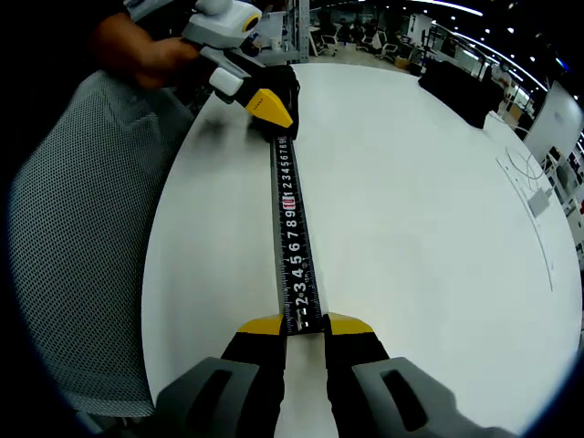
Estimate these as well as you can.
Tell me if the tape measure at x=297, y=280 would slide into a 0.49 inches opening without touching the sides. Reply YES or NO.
NO
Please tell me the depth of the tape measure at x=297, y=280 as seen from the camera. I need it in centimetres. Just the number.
12.5
